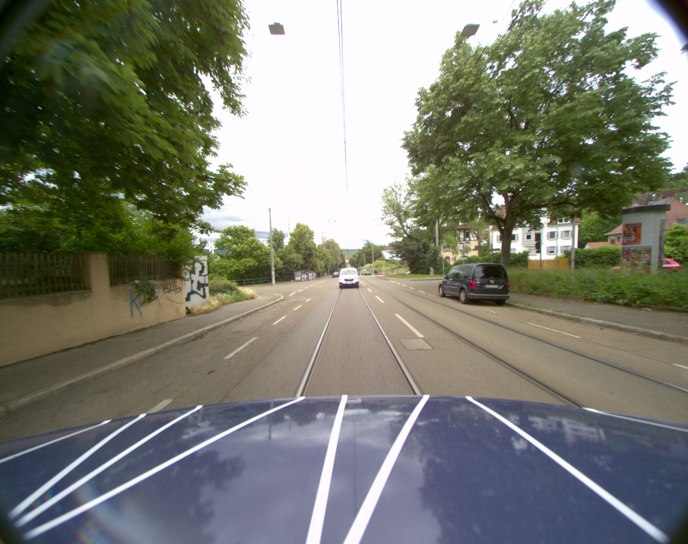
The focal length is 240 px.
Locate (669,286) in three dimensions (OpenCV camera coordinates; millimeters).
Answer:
(9744, 361, 7262)

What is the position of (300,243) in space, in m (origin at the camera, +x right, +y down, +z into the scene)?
(-9.68, -6.56, 51.88)

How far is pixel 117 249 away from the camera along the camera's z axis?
769cm

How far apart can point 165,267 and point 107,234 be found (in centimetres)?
180

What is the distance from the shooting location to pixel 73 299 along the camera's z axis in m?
5.19

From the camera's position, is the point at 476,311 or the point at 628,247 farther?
the point at 628,247

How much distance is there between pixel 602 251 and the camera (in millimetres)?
21689

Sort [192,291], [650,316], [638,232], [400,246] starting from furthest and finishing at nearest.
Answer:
[400,246] > [638,232] > [192,291] > [650,316]

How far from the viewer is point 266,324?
8.33m

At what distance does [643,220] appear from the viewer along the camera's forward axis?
11909mm

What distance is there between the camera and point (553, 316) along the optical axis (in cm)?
813

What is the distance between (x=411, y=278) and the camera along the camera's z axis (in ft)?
107

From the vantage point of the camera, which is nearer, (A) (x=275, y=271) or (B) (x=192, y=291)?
(B) (x=192, y=291)

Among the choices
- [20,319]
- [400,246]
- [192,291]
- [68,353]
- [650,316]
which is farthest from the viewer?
[400,246]

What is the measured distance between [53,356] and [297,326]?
521cm

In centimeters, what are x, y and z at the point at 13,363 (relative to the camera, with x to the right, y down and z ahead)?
(-582, 155, 423)

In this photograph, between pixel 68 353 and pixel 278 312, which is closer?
pixel 68 353

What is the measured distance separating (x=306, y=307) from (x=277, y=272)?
32.0 m

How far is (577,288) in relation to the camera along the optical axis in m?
9.81

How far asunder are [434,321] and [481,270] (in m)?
4.06

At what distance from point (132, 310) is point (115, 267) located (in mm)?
1202

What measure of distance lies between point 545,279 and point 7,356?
57.4ft

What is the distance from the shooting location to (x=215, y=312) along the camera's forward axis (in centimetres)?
1070
